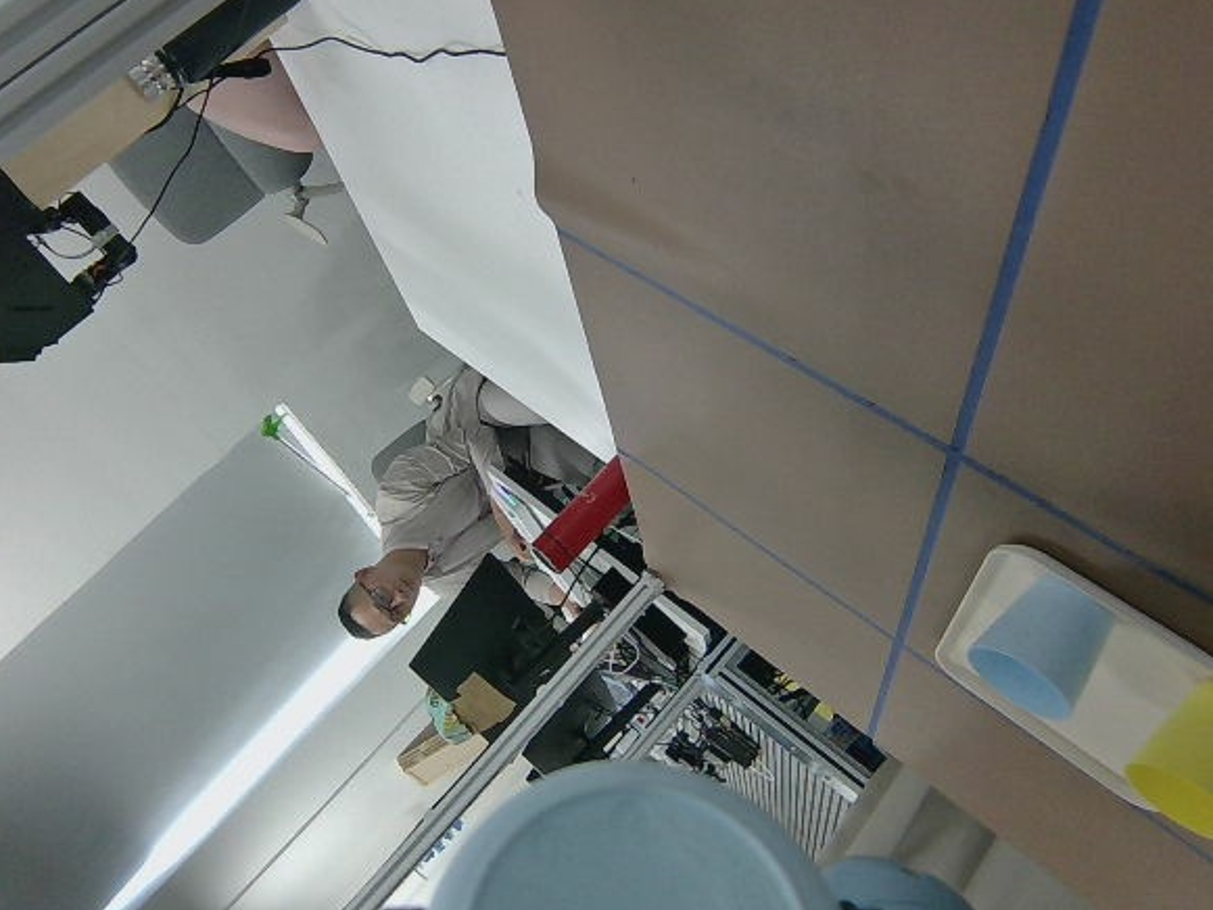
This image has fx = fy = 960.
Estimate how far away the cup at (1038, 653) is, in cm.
72.4
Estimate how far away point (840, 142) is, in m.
0.55
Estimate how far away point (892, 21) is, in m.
0.46
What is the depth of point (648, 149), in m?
0.69
